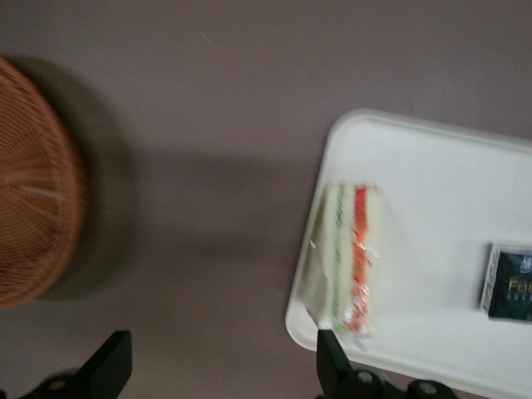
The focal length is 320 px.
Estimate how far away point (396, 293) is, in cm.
34.9
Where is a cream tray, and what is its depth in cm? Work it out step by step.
Position in the image: (432, 191)
Edge pixels: (404, 374), (457, 128)
Apparent size = sqrt((457 - 404)^2 + (374 - 128)^2) = 252 px
Actual size: about 27.3 cm
Distance from the camera = focal length * actual size / apparent size = 320 * 27.3 / 252 = 34.7 cm
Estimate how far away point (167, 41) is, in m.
0.337
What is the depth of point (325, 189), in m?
0.338
